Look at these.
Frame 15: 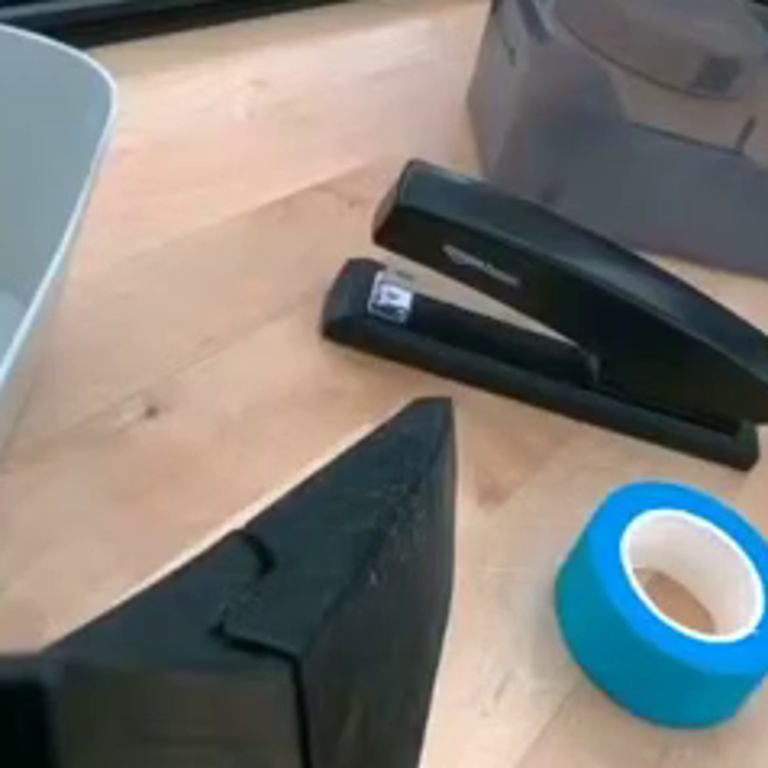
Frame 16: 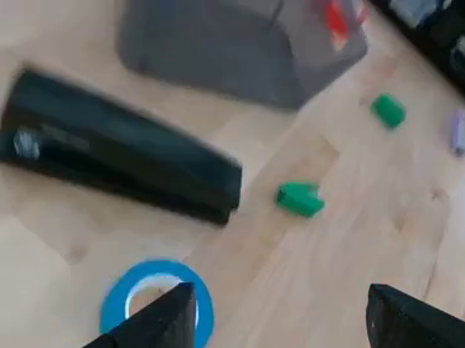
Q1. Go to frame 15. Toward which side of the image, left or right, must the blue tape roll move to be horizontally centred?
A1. Left.

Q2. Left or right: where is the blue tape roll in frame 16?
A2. Left.

